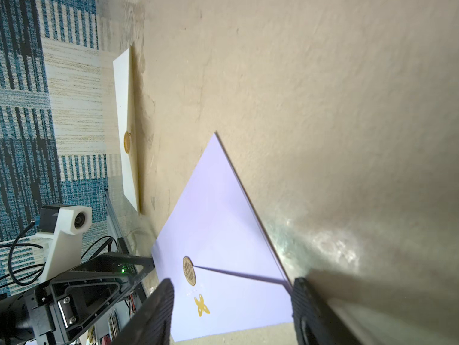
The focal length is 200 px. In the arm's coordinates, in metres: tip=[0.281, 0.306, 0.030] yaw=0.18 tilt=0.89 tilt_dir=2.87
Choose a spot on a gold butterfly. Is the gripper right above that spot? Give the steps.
Gold butterfly: pixel (199, 303)
Spot straight below the gripper: (268, 273)
Offset right in the picture ≈ -0.082 m
Offset up in the picture ≈ -0.064 m
Picture right, in the arm's axes = (cos(yaw), sin(yaw)) = (cos(0.18), sin(0.18)) = (0.984, 0.179)
Picture up, in the arm's axes = (-sin(yaw), cos(yaw)) = (-0.179, 0.984)
Move = offset right · picture right + offset up · picture up = -0.082 · (0.984, 0.179) + (-0.064) · (-0.179, 0.984) = (-0.069, -0.078) m
Goal = tip + move = (0.281, 0.306) + (-0.069, -0.078) = (0.212, 0.228) m
Length of the move = √((-0.069)² + (-0.078)²) = 0.104 m
Lined up (within 0.02 m)? 0.104 ≥ 0.02, so no
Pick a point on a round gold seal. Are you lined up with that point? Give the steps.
Round gold seal: pixel (187, 264)
Spot straight below the gripper: (268, 273)
Offset right in the picture ≈ -0.103 m
Offset up in the picture ≈ -0.038 m (measured in the arm's xy plane; from this camera angle, the point appears above the landing spot)
Picture right, in the arm's axes = (cos(yaw), sin(yaw)) = (cos(0.18), sin(0.18)) = (0.984, 0.179)
Picture up, in the arm's axes = (-sin(yaw), cos(yaw)) = (-0.179, 0.984)
Move = offset right · picture right + offset up · picture up = -0.103 · (0.984, 0.179) + (-0.038) · (-0.179, 0.984) = (-0.095, -0.056) m
Goal = tip + move = (0.281, 0.306) + (-0.095, -0.056) = (0.186, 0.250) m
Length of the move = √((-0.095)² + (-0.056)²) = 0.110 m
Lined up (within 0.02 m)? 0.110 ≥ 0.02, so no
